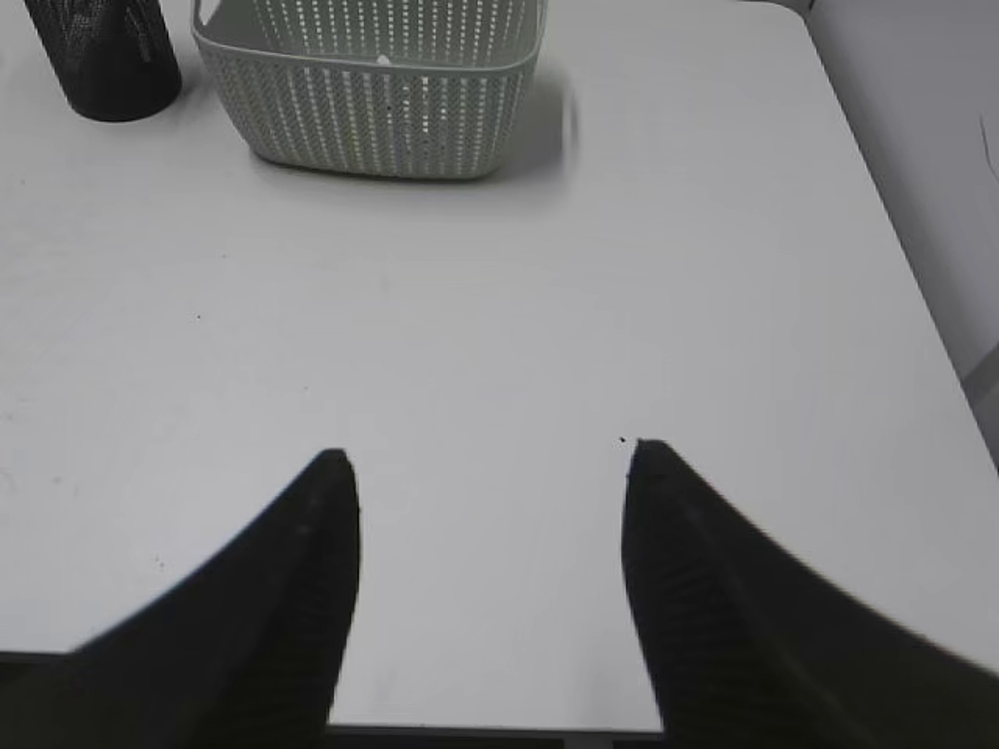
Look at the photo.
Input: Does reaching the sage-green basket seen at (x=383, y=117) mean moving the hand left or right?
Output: Left.
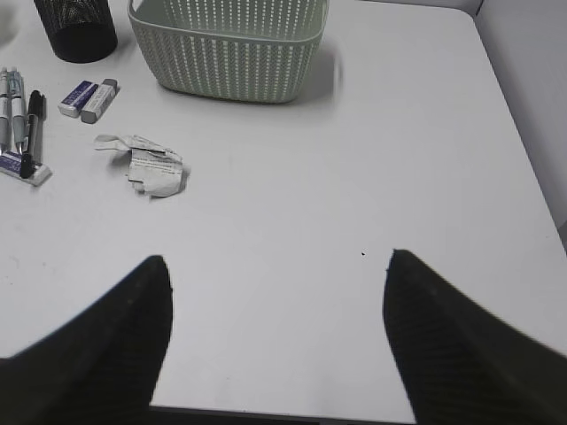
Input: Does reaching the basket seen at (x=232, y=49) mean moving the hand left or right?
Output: Left.
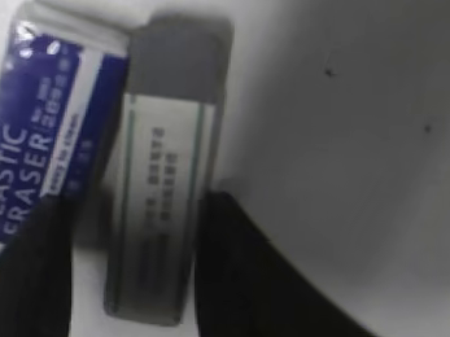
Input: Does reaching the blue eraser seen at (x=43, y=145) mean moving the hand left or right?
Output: Left.
